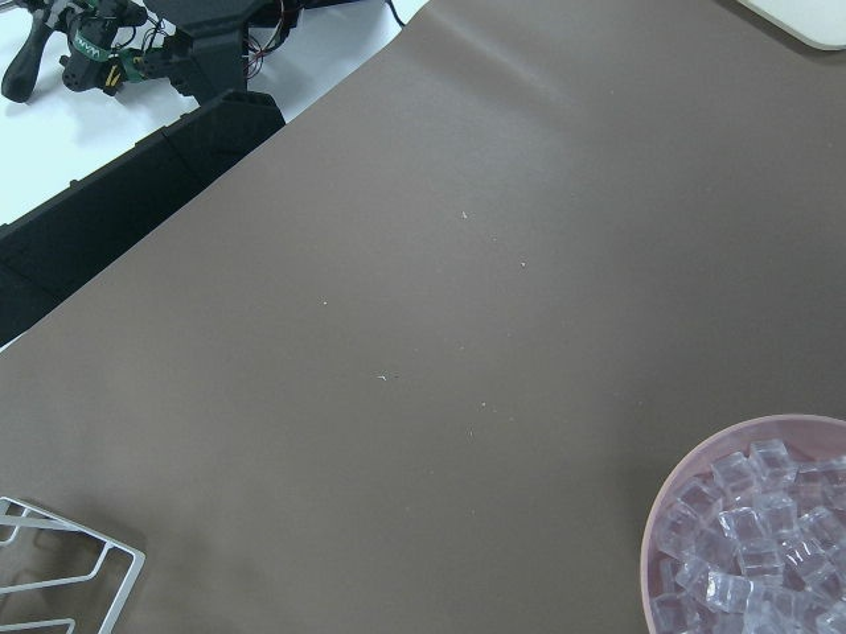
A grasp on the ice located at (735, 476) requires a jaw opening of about 0.024 meters.
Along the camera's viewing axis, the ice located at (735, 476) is 0.399 meters out.
